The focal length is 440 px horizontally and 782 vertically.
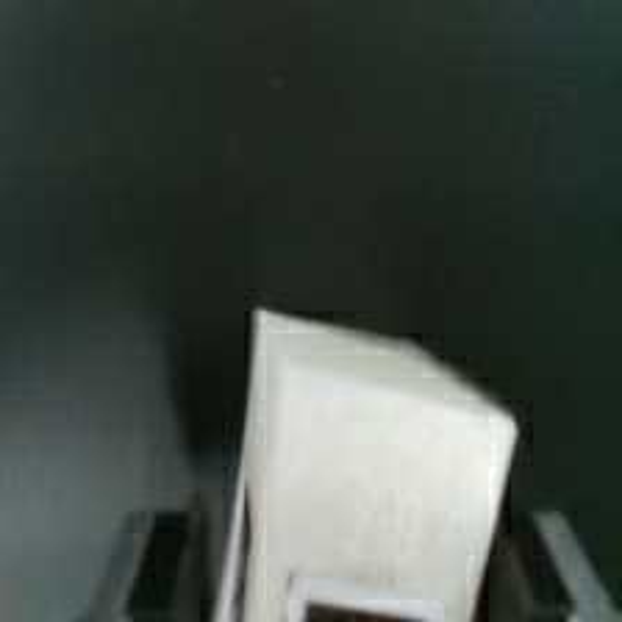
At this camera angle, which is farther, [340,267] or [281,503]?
[340,267]

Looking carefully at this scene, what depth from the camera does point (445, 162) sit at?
3.69 inches

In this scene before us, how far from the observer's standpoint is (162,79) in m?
0.080

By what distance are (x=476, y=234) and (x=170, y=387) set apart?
0.228 feet

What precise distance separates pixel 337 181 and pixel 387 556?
4.3 cm

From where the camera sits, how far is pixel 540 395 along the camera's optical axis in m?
0.112

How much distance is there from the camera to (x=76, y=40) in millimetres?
76

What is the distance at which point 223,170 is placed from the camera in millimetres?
86

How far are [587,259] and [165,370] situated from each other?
99mm

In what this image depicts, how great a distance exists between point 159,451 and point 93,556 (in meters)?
0.021

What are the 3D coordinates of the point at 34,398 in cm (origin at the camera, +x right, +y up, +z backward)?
(-5.6, -1.0, -8.8)

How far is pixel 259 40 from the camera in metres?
0.082

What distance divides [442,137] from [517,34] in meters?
0.019

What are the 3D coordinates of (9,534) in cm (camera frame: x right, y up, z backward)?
(-6.5, -2.7, -9.2)

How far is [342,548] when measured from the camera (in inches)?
2.63

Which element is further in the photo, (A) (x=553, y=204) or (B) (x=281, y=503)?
(A) (x=553, y=204)

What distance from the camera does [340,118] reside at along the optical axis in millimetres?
88

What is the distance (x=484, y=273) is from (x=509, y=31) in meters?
0.030

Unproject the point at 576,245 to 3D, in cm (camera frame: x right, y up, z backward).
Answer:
(6.2, 0.8, -10.4)

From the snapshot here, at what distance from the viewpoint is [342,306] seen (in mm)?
96
